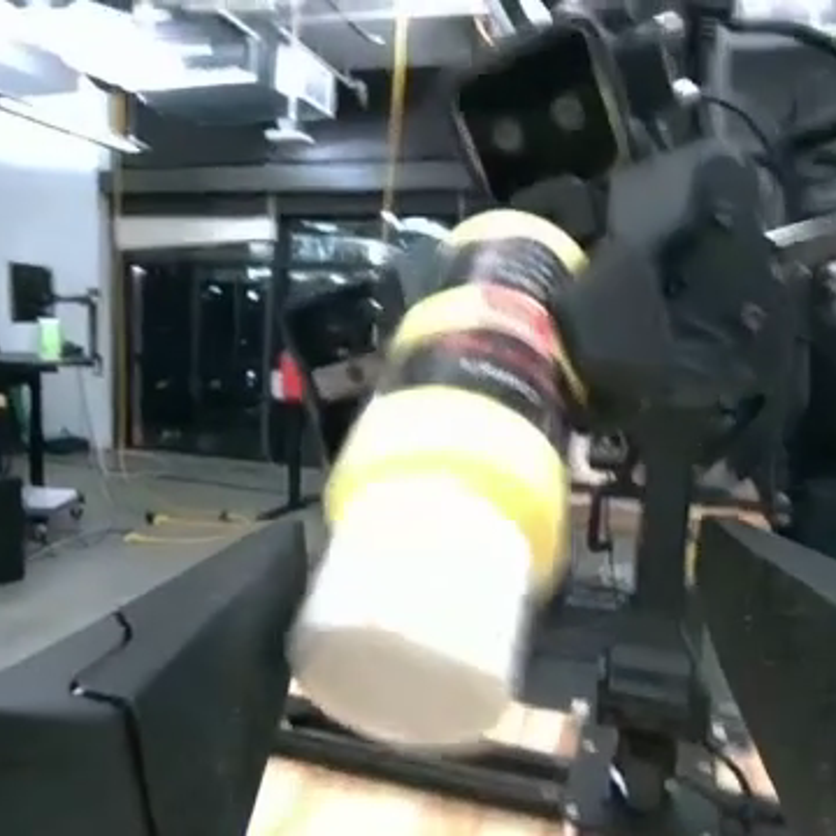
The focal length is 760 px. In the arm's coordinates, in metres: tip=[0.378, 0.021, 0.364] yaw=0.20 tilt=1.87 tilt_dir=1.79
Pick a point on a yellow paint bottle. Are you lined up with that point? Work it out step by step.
Yellow paint bottle: at (449, 479)
Going straight down, the gripper lands at: (515, 556)
Gap right in the image ≈ -0.011 m
Gap up in the image ≈ -0.013 m (measured parallel to the ground, though from here the point appears above the landing spot)
Image right, in the arm's axes = (cos(yaw), sin(yaw)) = (cos(0.20), sin(0.20)) = (0.980, 0.199)
Image up, in the arm's axes = (-sin(yaw), cos(yaw)) = (-0.199, 0.980)
Move = gap right · image right + gap up · image up = -0.011 · (0.980, 0.199) + (-0.013) · (-0.199, 0.980) = (-0.008, -0.015) m
Target = tip + move = (0.378, 0.021) + (-0.008, -0.015) = (0.370, 0.006) m
Distance to move = √((-0.008)² + (-0.015)²) = 0.017 m
Lined up (within 0.02 m)? 0.017 < 0.02, so yes
